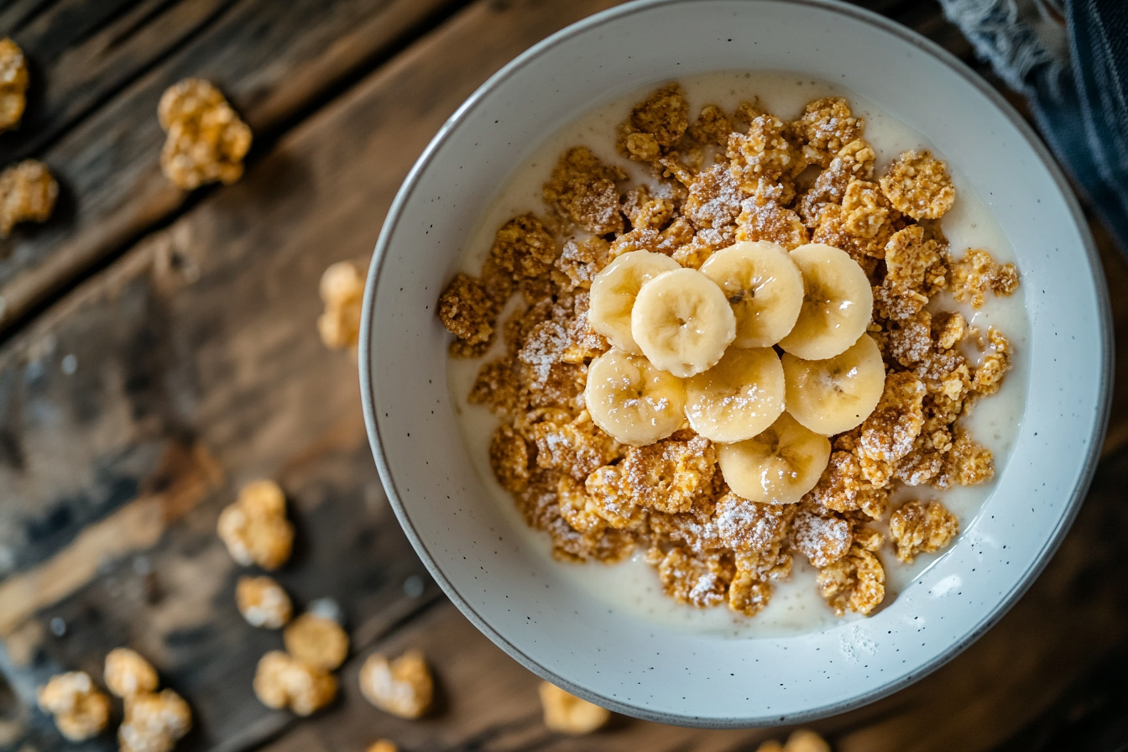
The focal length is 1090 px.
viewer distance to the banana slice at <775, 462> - 25.8 cm
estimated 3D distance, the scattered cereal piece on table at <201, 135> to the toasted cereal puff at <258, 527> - 11.2 cm
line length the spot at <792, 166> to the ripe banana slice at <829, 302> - 3.8 cm
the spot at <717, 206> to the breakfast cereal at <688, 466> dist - 6.3 cm
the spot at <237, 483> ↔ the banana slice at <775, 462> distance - 15.9 cm
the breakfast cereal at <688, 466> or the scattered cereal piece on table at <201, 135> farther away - The scattered cereal piece on table
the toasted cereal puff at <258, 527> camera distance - 31.1 cm
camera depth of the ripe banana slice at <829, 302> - 24.9 cm
